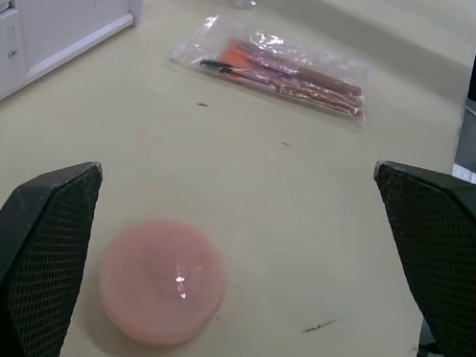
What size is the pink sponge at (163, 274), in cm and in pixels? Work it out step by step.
Physical size ≈ 5.5 cm
Edges: (163, 219), (163, 346)
Size in the image = 346 - 219 = 127 px
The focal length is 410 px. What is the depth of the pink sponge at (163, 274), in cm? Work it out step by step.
Distance = focal length · physical size / size in the image = 410 · 5.5 / 127 = 17.8 cm
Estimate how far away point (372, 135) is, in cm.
28.9
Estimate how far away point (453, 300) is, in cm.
7.0
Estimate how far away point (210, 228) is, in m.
0.211
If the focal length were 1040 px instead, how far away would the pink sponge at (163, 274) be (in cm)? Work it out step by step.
Distance = focal length · physical size / size in the image = 1040 · 5.5 / 127 = 45.0 cm
